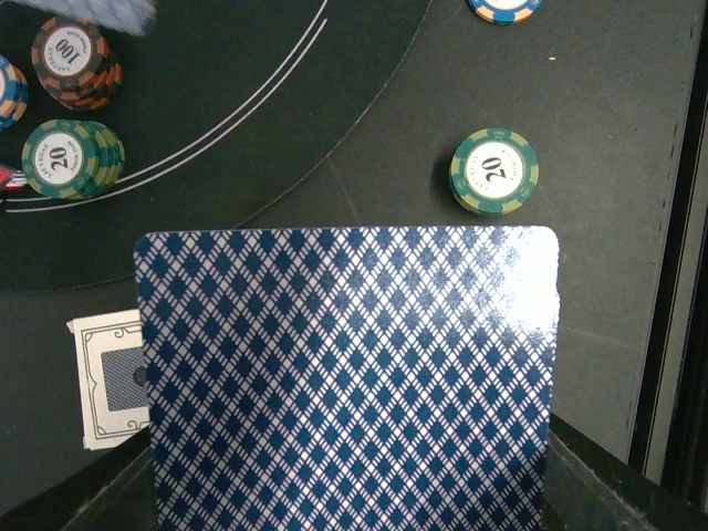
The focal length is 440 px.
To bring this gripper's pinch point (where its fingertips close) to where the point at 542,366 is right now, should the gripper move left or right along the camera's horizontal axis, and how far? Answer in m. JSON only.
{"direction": "right", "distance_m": 0.029}

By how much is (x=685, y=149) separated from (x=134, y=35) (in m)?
0.29

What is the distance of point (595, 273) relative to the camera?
8.34 inches

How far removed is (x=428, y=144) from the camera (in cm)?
22.1

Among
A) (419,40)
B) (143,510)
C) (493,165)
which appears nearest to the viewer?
(143,510)

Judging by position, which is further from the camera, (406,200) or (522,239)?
(406,200)

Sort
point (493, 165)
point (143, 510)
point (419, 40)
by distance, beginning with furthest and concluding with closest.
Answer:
point (419, 40) > point (493, 165) > point (143, 510)

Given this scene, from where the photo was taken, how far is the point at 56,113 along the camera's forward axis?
23.6 centimetres

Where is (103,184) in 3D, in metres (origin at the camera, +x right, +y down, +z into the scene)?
(-0.129, -0.043, 0.221)

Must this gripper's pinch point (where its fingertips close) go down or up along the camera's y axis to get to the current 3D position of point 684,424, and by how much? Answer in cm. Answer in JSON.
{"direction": "down", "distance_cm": 4.2}

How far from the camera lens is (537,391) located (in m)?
0.07

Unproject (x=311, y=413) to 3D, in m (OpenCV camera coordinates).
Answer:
(-0.007, 0.022, 0.066)

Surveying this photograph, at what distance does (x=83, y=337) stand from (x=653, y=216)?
28.6cm

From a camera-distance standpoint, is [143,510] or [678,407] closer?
[143,510]

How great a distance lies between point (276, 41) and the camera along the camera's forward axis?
0.747 ft

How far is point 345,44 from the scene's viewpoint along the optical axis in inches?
8.84

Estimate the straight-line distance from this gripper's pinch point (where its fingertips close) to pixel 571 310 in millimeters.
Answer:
157

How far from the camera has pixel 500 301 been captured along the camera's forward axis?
0.07 meters

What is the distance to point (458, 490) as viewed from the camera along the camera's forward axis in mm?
70

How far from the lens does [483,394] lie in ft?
0.22

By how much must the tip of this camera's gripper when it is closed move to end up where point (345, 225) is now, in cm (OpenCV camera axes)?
(-0.5, -5.5, 12.6)

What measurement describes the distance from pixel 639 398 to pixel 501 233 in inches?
7.74

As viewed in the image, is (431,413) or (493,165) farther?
(493,165)

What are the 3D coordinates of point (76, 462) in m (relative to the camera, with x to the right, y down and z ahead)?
(-0.148, 0.103, 0.228)

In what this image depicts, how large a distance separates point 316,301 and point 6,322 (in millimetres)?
253

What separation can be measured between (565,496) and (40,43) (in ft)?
0.96
